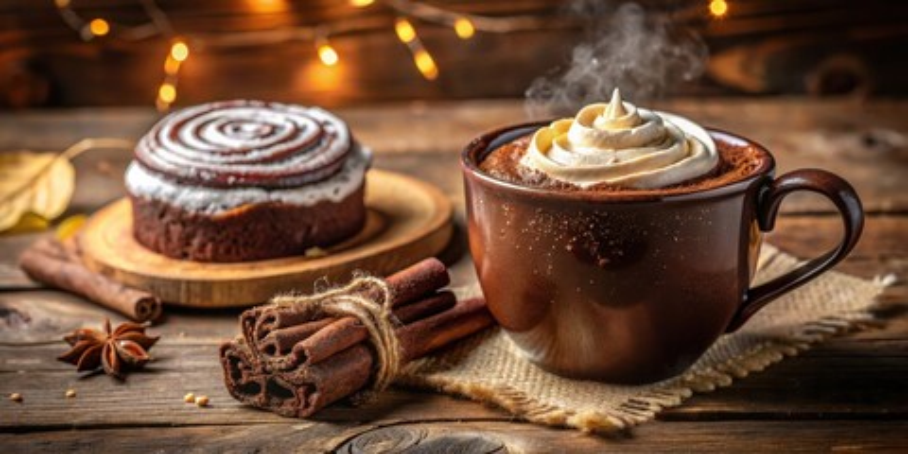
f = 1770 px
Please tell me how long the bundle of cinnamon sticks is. Roughly 8.5 cm.
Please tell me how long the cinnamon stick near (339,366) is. Roughly 8.6 cm.
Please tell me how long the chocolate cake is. Roughly 9.0 cm.
